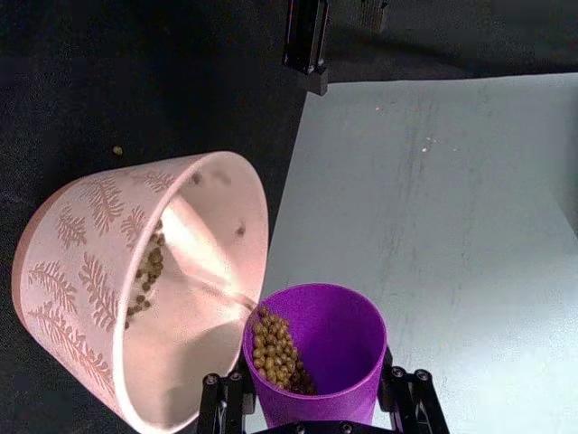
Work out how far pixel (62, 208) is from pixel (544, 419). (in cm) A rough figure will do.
My estimate is 77 cm.
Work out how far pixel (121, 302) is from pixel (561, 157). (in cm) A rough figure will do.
My estimate is 83 cm.
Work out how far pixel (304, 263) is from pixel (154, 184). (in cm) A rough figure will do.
My estimate is 64 cm.
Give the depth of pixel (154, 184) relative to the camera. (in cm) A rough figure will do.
14 cm.
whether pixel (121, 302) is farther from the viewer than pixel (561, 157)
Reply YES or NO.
NO.
